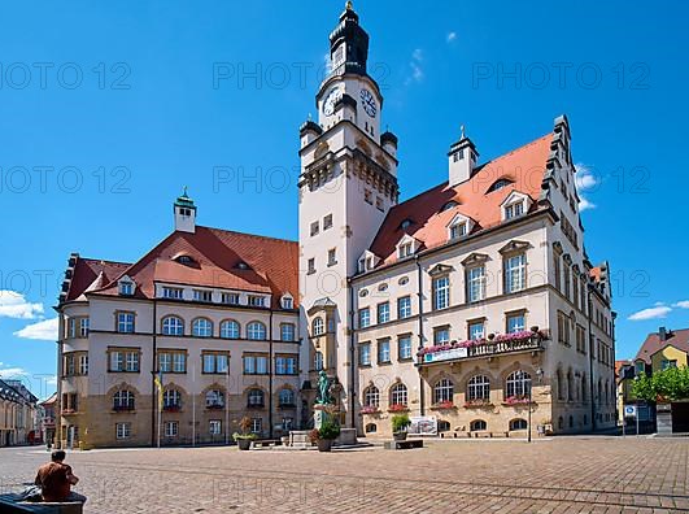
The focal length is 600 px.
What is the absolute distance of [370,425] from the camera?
43999 millimetres

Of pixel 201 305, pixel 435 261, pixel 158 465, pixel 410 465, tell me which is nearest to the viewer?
pixel 410 465

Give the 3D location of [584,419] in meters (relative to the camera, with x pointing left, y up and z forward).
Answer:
(-15.00, -10.17, 37.87)

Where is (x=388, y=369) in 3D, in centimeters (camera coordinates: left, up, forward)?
(-316, -803, 4321)

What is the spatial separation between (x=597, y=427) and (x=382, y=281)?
59.2 feet

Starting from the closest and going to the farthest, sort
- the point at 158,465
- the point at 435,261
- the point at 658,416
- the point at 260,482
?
the point at 260,482
the point at 158,465
the point at 658,416
the point at 435,261

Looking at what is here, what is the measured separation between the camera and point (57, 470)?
9.52 metres

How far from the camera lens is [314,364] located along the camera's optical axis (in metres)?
50.1

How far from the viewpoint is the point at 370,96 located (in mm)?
54820

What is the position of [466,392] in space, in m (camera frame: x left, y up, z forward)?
(-7.37, -8.20, 36.56)

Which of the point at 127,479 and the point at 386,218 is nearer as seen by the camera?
the point at 127,479

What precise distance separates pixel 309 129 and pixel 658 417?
3562 centimetres

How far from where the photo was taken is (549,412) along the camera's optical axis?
32.0m

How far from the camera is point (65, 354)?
4533 cm

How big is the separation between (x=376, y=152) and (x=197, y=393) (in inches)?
996

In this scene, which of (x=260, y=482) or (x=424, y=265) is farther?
(x=424, y=265)

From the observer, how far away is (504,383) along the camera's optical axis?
113ft

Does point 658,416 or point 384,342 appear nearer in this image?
point 658,416

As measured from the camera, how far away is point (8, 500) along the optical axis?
9.95 metres

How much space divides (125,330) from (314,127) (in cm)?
2372

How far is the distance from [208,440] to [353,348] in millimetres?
13655

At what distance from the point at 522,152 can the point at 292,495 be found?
1330 inches

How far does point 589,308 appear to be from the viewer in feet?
148
